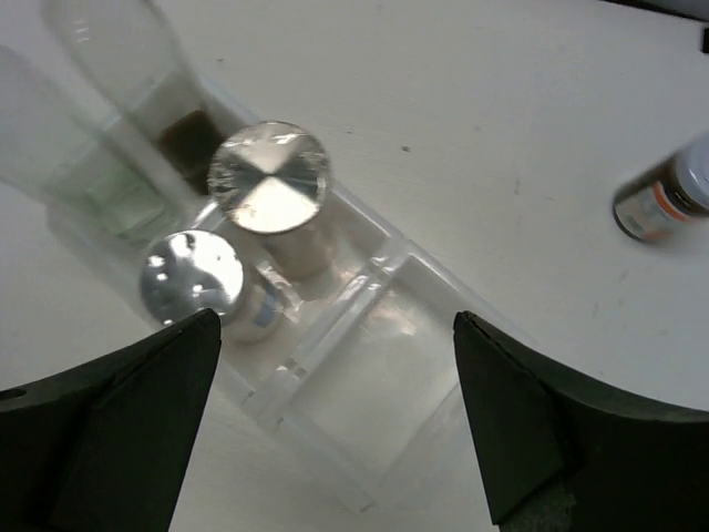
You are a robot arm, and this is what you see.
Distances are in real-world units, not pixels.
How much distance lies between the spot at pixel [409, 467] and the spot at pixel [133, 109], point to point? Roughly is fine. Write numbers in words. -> thirty-three centimetres
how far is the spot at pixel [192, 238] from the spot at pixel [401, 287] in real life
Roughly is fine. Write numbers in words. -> twenty centimetres
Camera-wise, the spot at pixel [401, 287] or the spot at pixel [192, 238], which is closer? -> the spot at pixel [192, 238]
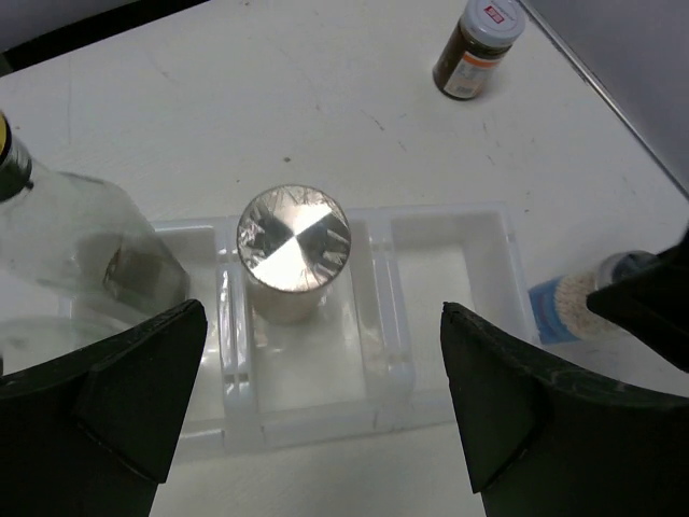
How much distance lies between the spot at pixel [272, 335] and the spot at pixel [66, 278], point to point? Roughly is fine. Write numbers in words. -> twenty centimetres
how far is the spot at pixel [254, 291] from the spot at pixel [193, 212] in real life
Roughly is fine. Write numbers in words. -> thirteen centimetres
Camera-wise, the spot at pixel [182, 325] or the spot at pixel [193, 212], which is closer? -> the spot at pixel [182, 325]
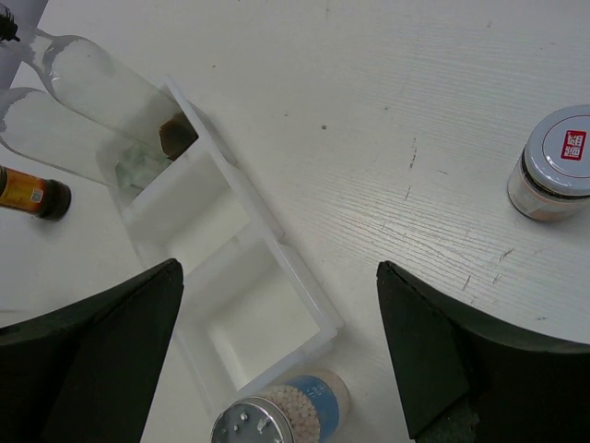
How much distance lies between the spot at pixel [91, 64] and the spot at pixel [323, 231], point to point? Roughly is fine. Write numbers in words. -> twenty-eight centimetres
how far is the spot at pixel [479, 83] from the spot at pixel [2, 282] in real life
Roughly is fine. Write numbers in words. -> seventy-seven centimetres
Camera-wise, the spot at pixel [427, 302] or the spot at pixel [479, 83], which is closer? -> the spot at pixel [427, 302]
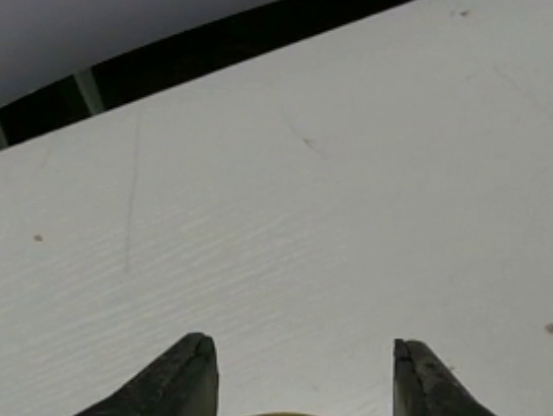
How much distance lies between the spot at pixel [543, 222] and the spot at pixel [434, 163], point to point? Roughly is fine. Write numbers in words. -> seven centimetres
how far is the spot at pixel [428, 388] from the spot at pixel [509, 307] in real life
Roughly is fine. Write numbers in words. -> twenty-nine centimetres
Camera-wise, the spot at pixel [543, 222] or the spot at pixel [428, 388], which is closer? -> the spot at pixel [428, 388]
